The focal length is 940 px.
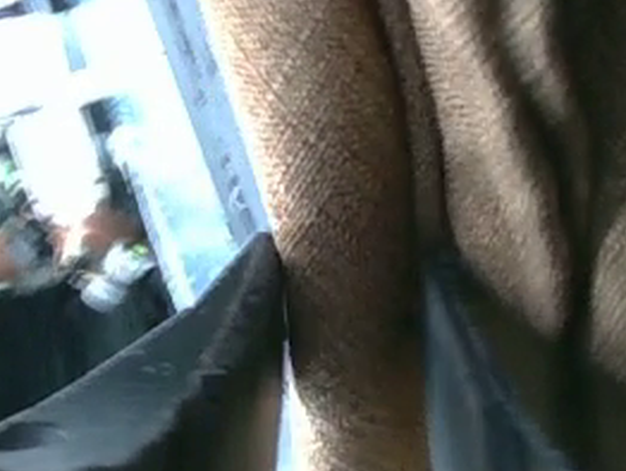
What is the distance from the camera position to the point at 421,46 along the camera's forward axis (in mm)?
114

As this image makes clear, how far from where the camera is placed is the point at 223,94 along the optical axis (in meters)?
0.29

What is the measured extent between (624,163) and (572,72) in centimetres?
1.1

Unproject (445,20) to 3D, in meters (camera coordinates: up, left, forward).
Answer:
(0.024, -0.015, 0.101)

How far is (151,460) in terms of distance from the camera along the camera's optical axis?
0.07 m

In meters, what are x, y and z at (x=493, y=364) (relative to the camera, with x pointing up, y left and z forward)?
(-0.013, -0.018, 0.094)

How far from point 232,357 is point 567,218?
0.04 metres

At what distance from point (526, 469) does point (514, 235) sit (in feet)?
0.16

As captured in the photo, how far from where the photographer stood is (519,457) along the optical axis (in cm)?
7.1

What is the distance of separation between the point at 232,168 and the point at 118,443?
0.778 feet

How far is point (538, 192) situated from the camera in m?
0.10

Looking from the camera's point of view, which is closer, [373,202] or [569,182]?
[569,182]

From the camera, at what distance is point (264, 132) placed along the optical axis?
132 mm

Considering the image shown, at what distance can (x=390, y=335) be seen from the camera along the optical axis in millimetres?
135

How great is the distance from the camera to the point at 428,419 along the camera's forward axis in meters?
0.13

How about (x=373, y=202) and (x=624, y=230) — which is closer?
(x=624, y=230)

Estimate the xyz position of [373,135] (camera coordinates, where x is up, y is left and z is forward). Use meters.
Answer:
(0.014, -0.008, 0.125)

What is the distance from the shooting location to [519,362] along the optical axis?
0.313ft

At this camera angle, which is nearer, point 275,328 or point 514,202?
point 514,202

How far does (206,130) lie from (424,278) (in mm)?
209

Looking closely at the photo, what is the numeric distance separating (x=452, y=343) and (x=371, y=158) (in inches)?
1.21
